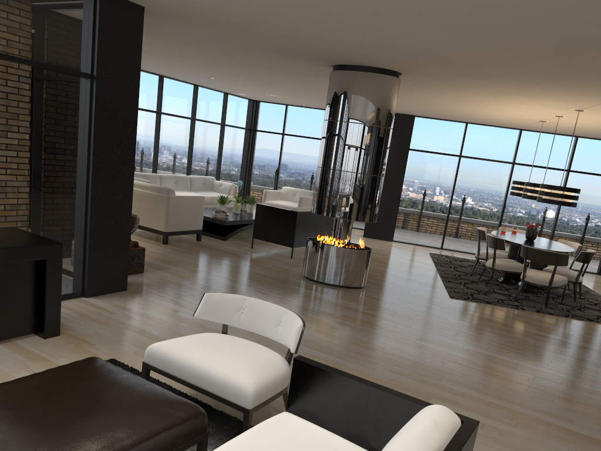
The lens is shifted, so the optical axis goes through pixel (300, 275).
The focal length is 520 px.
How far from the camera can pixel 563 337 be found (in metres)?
5.95

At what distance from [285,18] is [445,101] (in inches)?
176

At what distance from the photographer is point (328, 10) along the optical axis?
4.05 m

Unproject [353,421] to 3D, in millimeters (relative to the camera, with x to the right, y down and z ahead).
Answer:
(221, 614, 2177)

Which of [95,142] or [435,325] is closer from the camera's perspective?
[95,142]

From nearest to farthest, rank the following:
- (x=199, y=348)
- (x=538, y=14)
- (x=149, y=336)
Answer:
(x=199, y=348), (x=538, y=14), (x=149, y=336)

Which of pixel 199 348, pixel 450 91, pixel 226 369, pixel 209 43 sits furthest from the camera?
pixel 450 91

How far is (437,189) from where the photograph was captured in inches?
445

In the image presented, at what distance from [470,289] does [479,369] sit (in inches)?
132

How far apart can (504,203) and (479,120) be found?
1941mm

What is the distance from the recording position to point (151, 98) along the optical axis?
10118mm

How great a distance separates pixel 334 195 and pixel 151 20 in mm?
2825

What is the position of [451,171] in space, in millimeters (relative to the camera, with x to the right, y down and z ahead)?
(3257, -2228, 11167)

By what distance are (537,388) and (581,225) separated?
7.92m

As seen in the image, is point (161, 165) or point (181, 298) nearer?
point (181, 298)

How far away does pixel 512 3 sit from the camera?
331cm

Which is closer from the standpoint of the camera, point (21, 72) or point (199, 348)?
point (199, 348)

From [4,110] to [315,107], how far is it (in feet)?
30.4

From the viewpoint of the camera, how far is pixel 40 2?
13.4ft

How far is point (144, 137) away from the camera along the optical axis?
10192 mm

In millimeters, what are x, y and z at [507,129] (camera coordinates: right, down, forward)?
(4312, -3035, 10798)

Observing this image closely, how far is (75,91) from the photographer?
4.52 m

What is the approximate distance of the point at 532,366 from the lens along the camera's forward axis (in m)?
4.84
